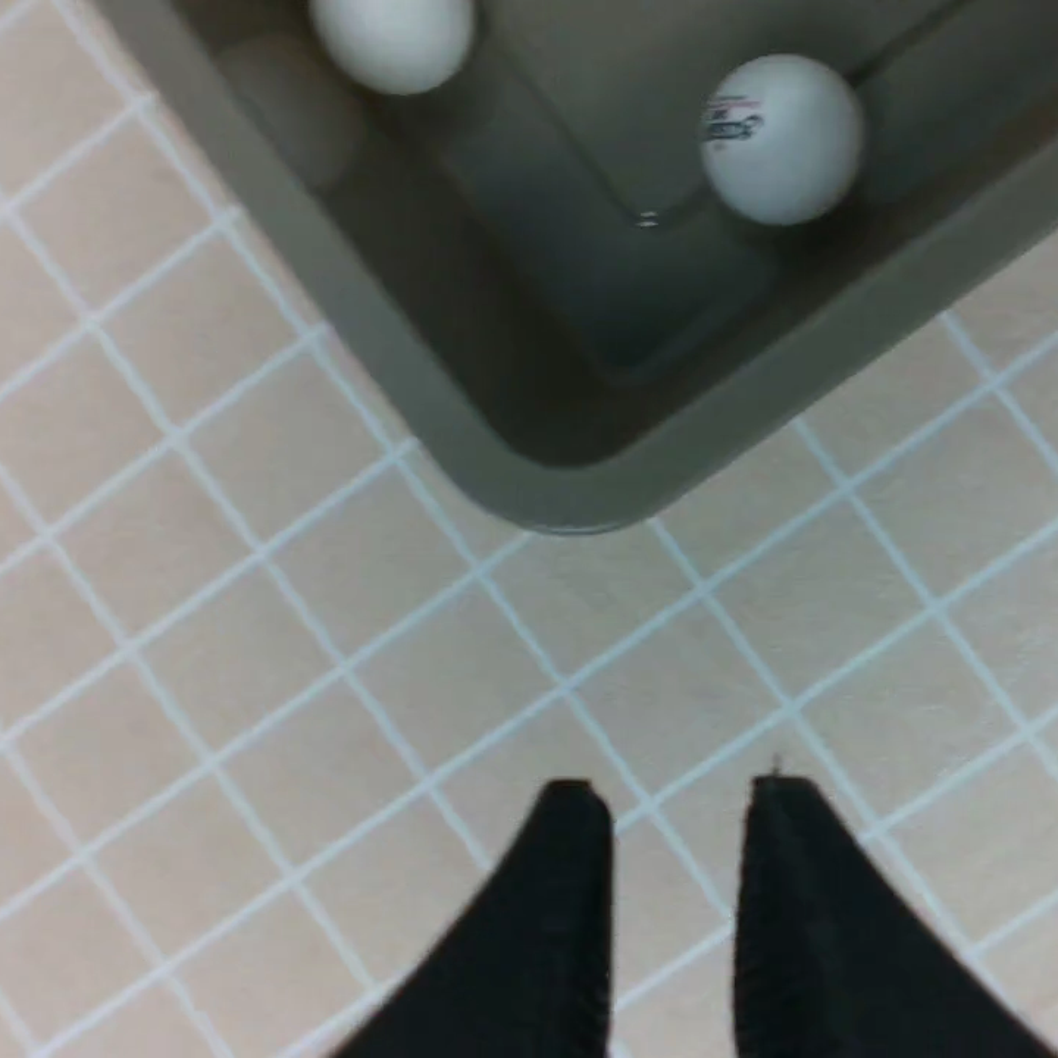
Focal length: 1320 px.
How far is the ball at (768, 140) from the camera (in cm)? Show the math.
True size ~ 3.9 cm
Edges: (703, 140), (863, 140)
Size in the image = 863 - 703 = 160 px
Distance from the camera = focal length * true size / size in the image = 1320 * 3.9 / 160 = 32.2 cm
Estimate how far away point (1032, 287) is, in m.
0.35
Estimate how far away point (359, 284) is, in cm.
27.2
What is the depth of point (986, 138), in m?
0.34
